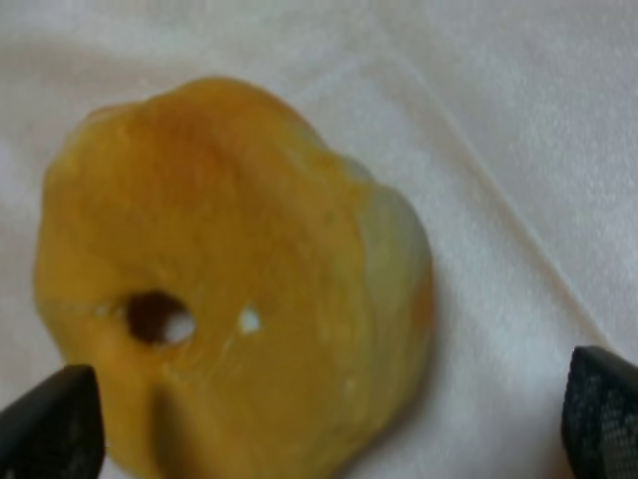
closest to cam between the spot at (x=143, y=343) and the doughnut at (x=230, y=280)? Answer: the doughnut at (x=230, y=280)
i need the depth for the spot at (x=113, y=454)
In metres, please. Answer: 0.162 m
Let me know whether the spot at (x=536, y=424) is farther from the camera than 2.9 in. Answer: yep
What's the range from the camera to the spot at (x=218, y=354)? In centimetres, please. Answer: 13.4 cm
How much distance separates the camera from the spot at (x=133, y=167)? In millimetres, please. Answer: 136 mm
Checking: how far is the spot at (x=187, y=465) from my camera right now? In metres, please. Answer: 0.145 m
